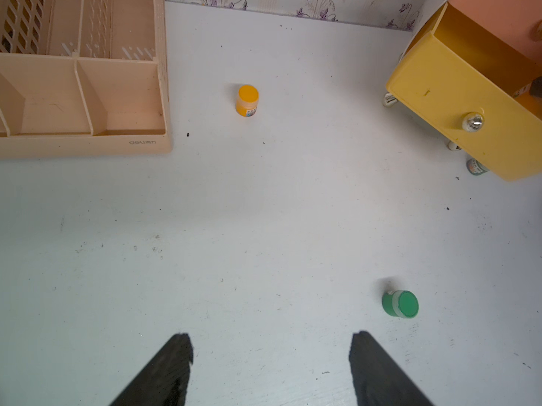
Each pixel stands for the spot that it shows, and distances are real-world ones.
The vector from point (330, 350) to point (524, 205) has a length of 487 millimetres.
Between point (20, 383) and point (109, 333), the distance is 83 millimetres.
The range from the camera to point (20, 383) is 252 millimetres.
